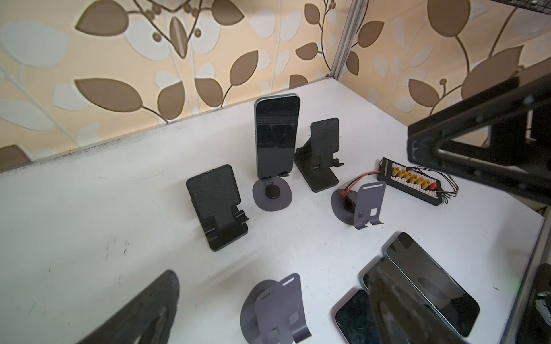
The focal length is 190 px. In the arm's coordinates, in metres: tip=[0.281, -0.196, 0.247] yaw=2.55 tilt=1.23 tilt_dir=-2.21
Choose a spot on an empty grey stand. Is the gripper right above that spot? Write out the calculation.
Empty grey stand: at (275, 310)
Where the gripper would land: (257, 327)
Gap right in the image ≈ 0.019 m
Gap up in the image ≈ 0.014 m
Image right, in the arm's axes = (cos(yaw), sin(yaw)) = (cos(2.55), sin(2.55)) = (-0.830, 0.558)
Image up, in the arm's axes = (-sin(yaw), cos(yaw)) = (-0.558, -0.830)
Move = gap right × image right + gap up × image up = 0.019 × (-0.830, 0.558) + 0.014 × (-0.558, -0.830) = (-0.024, -0.001) m
Goal = tip + move = (0.281, -0.196) + (-0.024, -0.001) = (0.257, -0.197) m
Length of the move = √((-0.024)² + (-0.001)²) = 0.024 m
Lined up (within 0.02 m)? 0.024 ≥ 0.02, so no
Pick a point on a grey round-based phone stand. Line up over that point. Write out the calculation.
Grey round-based phone stand: at (272, 196)
Where the gripper would land: (257, 327)
Gap right in the image ≈ 0.023 m
Gap up in the image ≈ 0.209 m
Image right, in the arm's axes = (cos(yaw), sin(yaw)) = (cos(2.55), sin(2.55)) = (-0.830, 0.558)
Image up, in the arm's axes = (-sin(yaw), cos(yaw)) = (-0.558, -0.830)
Move = gap right × image right + gap up × image up = 0.023 × (-0.830, 0.558) + 0.209 × (-0.558, -0.830) = (-0.136, -0.161) m
Goal = tip + move = (0.281, -0.196) + (-0.136, -0.161) = (0.145, -0.357) m
Length of the move = √((-0.136)² + (-0.161)²) = 0.211 m
Lined up already (within 0.02 m)? 0.211 ≥ 0.02, so no
